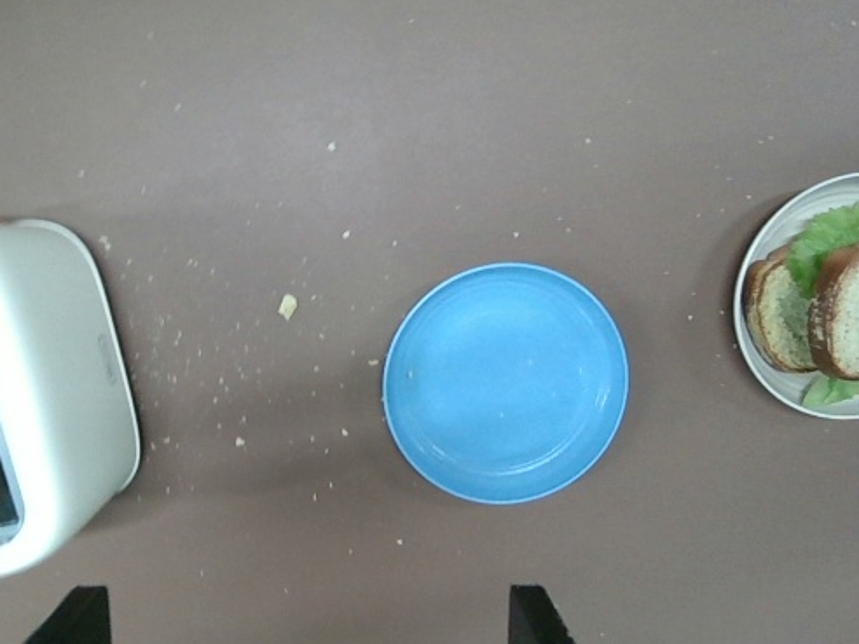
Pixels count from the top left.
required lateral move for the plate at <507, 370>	right
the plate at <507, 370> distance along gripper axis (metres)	0.40
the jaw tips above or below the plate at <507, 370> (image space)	below
